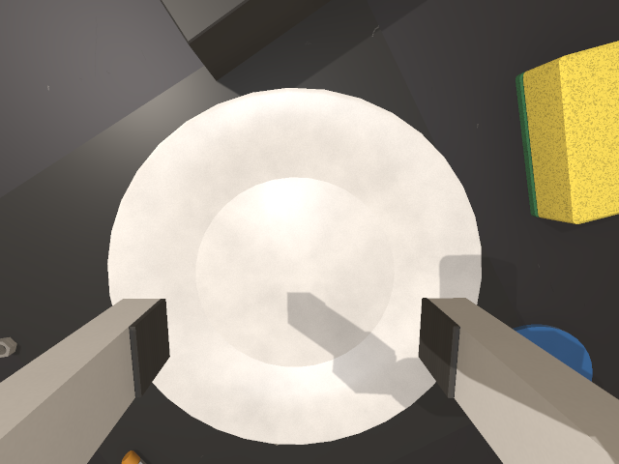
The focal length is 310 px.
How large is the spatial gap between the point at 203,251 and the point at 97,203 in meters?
0.084

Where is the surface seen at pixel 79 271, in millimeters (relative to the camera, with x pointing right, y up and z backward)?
(-175, -30, -225)

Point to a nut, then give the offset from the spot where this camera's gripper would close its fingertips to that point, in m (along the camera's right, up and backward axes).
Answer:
(0,348), offset (-0.237, -0.057, -0.114)

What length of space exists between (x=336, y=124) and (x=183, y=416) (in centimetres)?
26.1

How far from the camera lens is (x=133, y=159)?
21.3 centimetres

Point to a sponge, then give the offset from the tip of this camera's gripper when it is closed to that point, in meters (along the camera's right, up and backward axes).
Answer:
(602, 130), offset (0.181, 0.096, -0.087)

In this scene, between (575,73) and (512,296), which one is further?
(512,296)

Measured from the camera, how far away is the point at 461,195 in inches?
8.48

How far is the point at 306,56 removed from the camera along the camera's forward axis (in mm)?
211

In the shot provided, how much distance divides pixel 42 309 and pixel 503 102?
0.375 m

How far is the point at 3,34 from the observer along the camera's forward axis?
0.634 ft

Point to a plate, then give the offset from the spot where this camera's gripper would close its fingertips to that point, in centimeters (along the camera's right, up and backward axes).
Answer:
(294, 261), offset (-0.6, 1.3, -11.9)

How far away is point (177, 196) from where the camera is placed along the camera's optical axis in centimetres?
20.8

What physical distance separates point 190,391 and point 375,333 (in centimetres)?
14.9

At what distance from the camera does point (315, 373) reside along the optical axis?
25.0 cm

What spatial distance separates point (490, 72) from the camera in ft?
0.740

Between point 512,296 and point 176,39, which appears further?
point 512,296

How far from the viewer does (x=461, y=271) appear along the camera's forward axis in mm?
229

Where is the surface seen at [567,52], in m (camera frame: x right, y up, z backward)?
(0.175, 0.123, -0.227)
